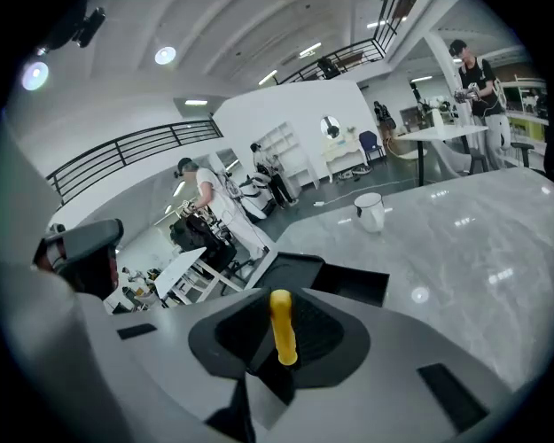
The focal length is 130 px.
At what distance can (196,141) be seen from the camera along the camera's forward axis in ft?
10.360

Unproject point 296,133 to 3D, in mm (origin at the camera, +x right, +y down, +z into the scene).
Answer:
(491, -2282, 3084)

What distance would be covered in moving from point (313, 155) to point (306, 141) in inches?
16.35

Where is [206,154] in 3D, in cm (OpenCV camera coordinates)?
(-193.0, -183.9, 324.6)

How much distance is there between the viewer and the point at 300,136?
10.180 feet

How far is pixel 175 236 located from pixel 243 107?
3712 millimetres

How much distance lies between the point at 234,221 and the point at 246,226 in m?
0.170

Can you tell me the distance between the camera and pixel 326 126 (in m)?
2.751

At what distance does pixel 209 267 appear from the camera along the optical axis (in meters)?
1.218

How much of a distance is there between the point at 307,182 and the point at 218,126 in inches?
134.09

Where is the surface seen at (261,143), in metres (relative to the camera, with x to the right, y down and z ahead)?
(-0.466, -2.251, 3.524)

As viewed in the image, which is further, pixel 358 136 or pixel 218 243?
pixel 358 136

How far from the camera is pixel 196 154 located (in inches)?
118.19

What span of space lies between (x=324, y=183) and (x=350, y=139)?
1294 millimetres

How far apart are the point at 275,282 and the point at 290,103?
3905mm

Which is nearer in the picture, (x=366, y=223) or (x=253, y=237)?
(x=366, y=223)

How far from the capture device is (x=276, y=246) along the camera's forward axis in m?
0.576

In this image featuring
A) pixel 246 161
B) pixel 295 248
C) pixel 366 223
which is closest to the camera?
pixel 366 223

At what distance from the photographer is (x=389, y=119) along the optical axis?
3174 mm

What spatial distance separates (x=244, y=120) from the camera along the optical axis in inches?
128.61

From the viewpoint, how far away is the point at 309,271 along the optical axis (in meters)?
0.268

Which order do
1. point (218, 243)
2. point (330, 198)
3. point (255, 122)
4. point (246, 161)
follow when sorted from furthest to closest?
1. point (246, 161)
2. point (255, 122)
3. point (330, 198)
4. point (218, 243)

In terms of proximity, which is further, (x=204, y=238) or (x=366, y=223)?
(x=204, y=238)
